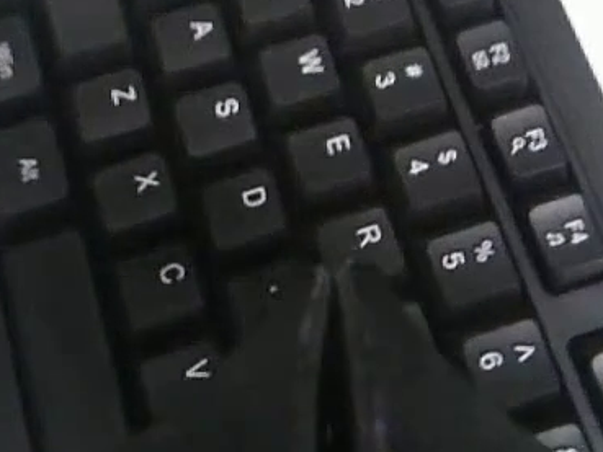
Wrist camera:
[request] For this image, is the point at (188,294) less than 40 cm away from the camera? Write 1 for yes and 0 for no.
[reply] 1
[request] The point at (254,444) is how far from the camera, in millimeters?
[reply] 70
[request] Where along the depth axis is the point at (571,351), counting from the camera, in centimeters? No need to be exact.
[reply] 15
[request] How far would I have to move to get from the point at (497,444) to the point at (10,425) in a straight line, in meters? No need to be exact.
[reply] 0.11
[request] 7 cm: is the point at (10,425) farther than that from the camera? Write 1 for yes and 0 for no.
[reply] 1
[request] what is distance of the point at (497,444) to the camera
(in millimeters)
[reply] 71
